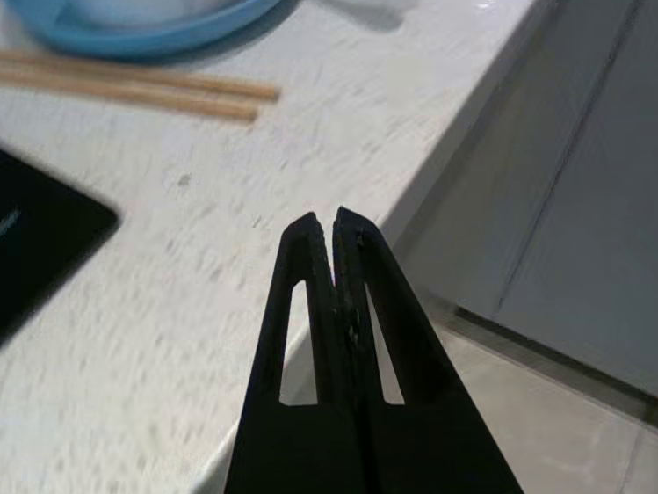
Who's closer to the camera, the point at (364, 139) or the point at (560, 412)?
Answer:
the point at (364, 139)
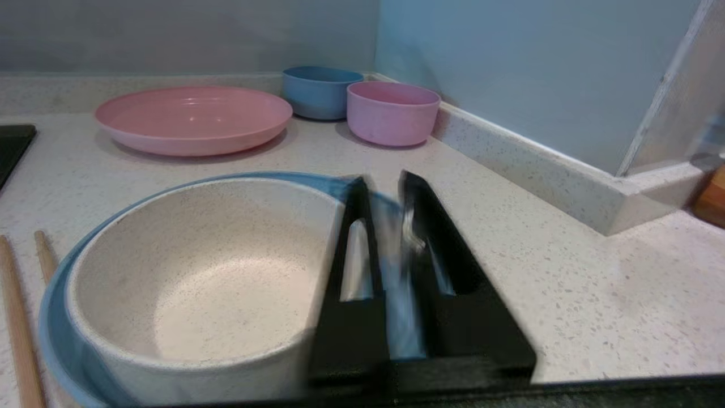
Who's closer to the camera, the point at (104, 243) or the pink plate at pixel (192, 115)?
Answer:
the point at (104, 243)
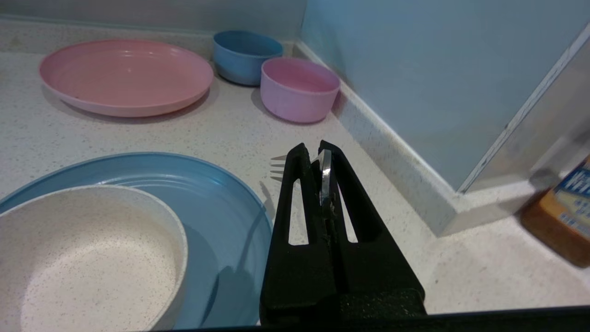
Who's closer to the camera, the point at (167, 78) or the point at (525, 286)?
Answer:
the point at (525, 286)
